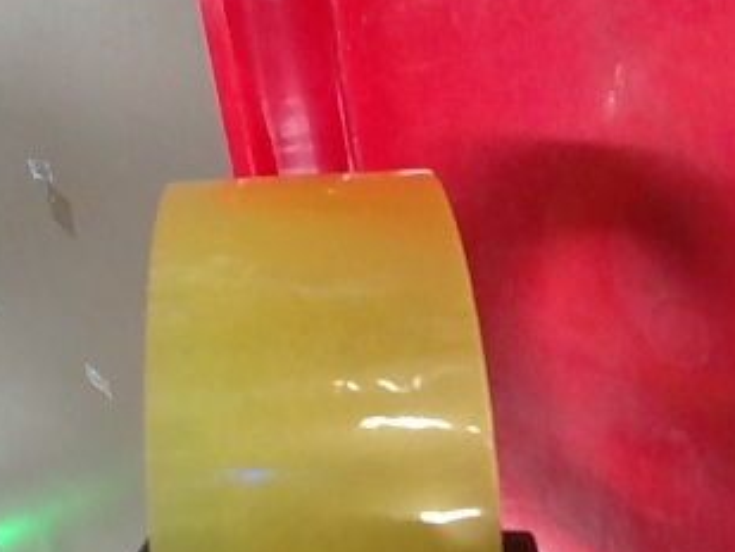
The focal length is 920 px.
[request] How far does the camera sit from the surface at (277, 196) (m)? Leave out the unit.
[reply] 0.150
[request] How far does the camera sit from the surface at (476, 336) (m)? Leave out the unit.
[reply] 0.128
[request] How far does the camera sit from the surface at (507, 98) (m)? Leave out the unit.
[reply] 0.217
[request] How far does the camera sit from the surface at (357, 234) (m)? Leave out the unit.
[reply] 0.140
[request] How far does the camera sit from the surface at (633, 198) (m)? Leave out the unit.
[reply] 0.198
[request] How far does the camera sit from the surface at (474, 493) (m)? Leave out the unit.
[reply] 0.123
